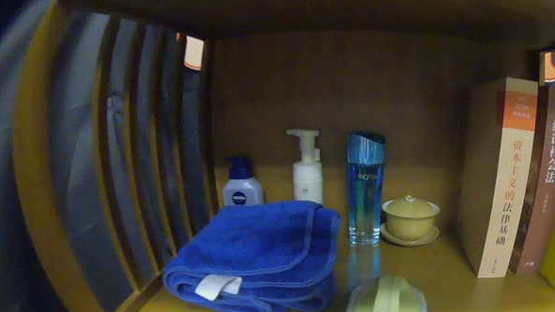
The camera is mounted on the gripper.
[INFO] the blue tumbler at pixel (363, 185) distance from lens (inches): 15.9
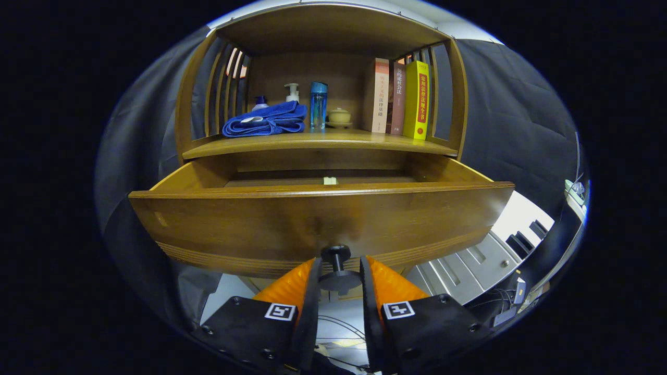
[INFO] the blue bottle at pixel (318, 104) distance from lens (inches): 18.0
